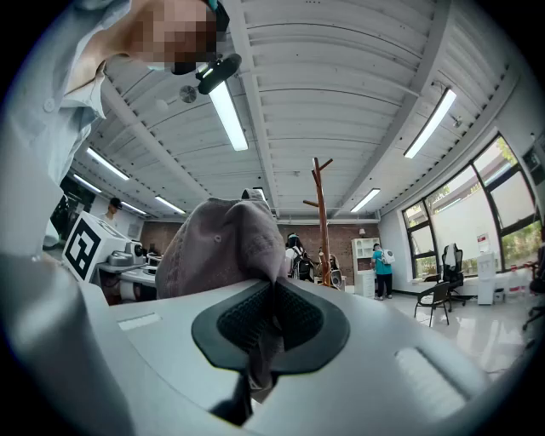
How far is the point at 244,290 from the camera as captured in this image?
0.256 feet

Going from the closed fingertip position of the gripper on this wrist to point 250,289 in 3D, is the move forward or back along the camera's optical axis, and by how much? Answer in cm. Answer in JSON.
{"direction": "back", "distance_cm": 2.6}

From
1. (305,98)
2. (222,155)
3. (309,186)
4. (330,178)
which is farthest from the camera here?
(309,186)

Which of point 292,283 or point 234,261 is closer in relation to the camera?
point 292,283

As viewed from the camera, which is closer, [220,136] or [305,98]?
[305,98]

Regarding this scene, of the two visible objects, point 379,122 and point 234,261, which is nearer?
point 234,261

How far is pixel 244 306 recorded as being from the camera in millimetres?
67

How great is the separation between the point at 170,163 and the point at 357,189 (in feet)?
13.80

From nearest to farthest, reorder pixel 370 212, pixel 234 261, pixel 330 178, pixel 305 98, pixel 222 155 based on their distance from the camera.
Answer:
pixel 234 261
pixel 305 98
pixel 222 155
pixel 330 178
pixel 370 212

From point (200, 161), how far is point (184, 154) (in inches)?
13.89

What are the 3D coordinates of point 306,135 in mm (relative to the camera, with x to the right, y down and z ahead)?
(503, -1229, 1757)

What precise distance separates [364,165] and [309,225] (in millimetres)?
2702

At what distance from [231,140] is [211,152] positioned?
0.85 meters

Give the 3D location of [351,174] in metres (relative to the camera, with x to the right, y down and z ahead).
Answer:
(1.667, -0.907, 2.477)

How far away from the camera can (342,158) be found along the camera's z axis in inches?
83.08

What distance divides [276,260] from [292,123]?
2.02 metres

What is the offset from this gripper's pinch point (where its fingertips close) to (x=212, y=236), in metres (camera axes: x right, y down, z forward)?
(-0.055, -0.033, 0.015)

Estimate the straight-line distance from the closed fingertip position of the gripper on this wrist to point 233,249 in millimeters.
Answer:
39

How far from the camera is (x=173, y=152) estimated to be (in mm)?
2024

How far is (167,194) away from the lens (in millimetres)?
3566

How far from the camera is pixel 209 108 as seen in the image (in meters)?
1.34

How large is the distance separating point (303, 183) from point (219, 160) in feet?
6.25

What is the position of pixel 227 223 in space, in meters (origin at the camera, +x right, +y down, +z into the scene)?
(-0.046, 0.007, 0.123)

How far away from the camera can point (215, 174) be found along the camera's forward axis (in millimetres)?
2735

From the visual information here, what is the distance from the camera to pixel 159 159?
2.09 meters

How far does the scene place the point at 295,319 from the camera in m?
0.07

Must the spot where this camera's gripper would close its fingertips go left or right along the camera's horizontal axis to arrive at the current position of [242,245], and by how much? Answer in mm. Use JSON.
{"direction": "left", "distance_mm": 22}
